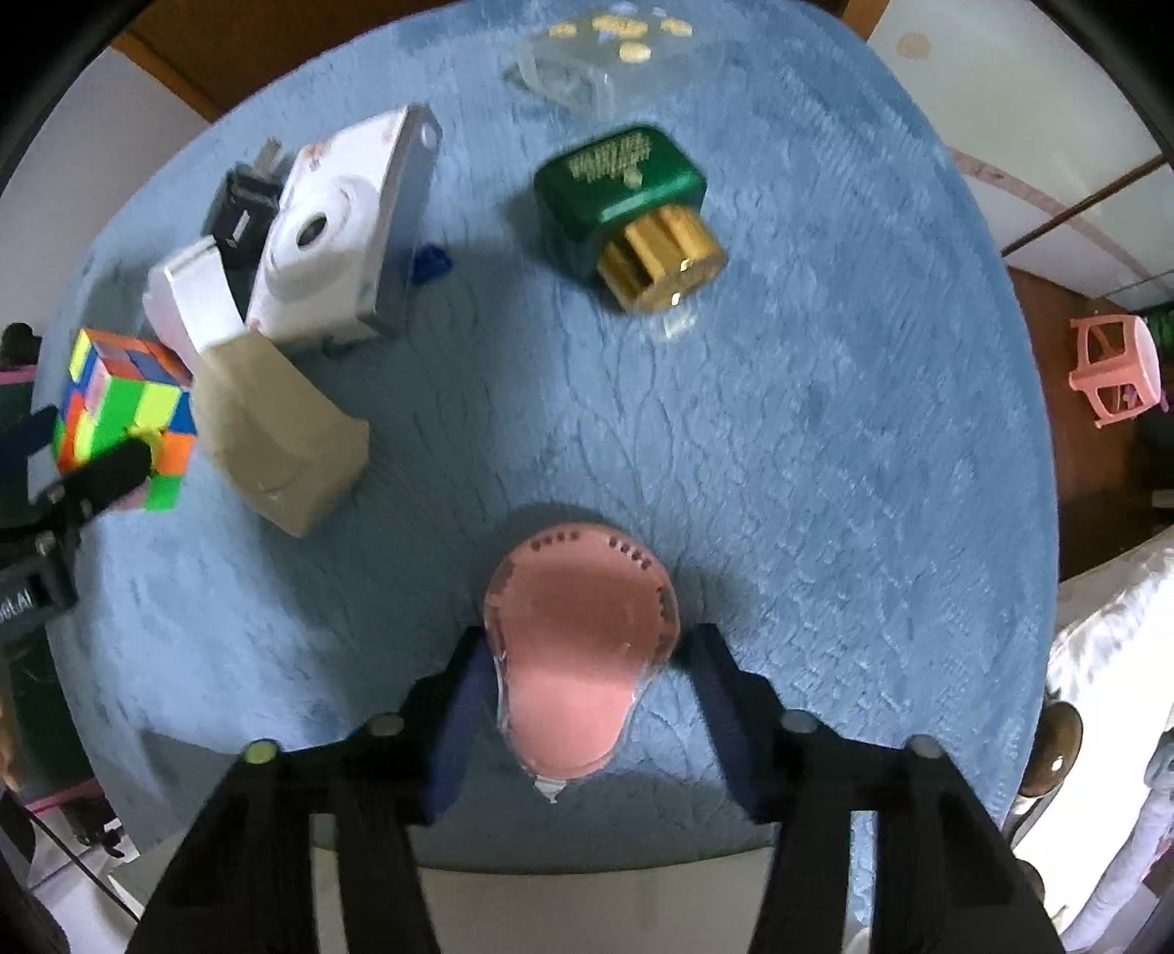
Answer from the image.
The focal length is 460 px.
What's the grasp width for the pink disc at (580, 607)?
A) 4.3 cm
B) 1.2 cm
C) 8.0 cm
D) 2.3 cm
A)
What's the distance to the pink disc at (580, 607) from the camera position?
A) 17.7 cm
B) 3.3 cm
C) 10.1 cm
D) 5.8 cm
C)
